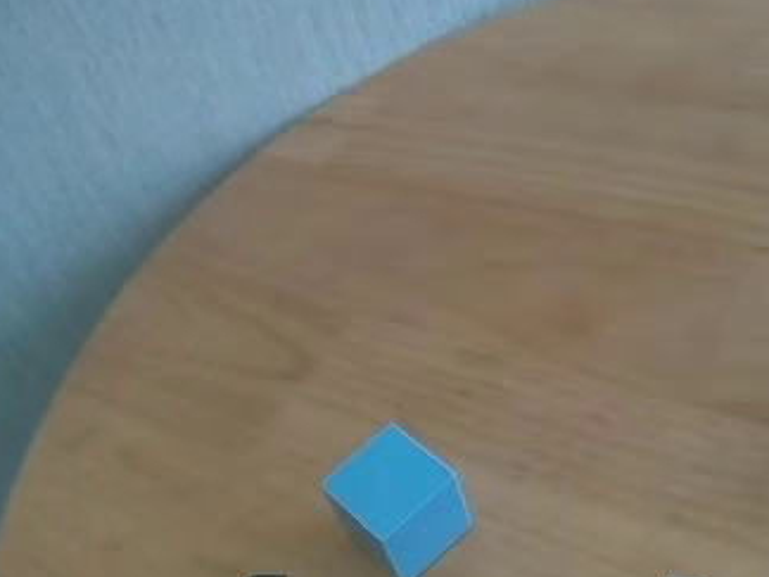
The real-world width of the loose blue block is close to 0.042 metres.
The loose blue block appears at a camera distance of 0.274 metres.
